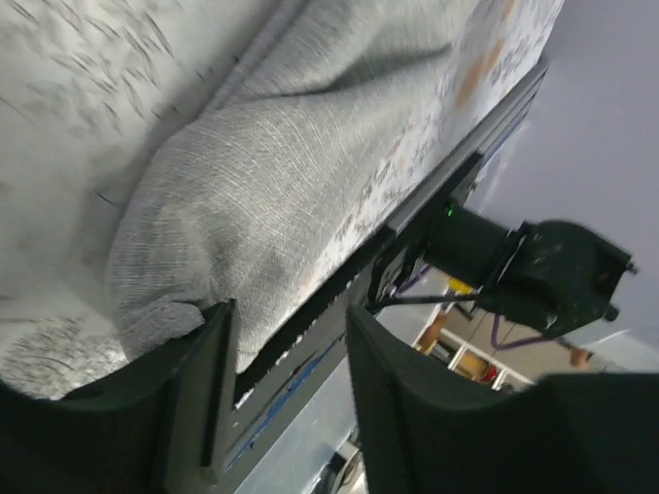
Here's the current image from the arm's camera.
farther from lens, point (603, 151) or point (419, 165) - Point (603, 151).
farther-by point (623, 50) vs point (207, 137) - 41.8 cm.
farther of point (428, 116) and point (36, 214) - Point (428, 116).
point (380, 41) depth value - 16.0 cm.
